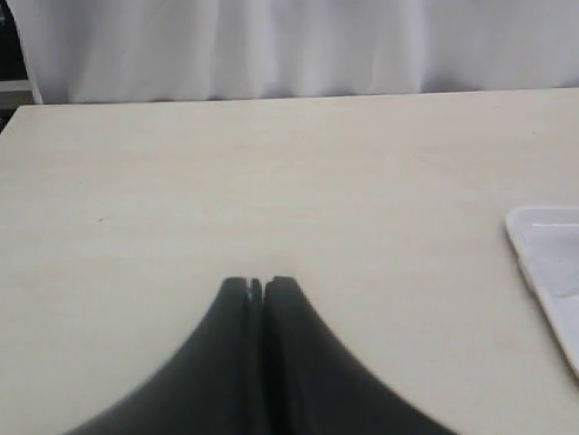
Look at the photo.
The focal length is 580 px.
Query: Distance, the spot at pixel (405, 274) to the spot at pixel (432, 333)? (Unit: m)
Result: 0.058 m
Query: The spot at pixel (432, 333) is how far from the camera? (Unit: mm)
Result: 380 mm
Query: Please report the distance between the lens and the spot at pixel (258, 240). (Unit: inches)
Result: 18.1 in
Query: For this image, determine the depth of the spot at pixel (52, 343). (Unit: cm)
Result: 36.8 cm
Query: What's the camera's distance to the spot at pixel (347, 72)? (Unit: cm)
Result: 68.4 cm
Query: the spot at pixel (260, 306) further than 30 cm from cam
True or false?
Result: False
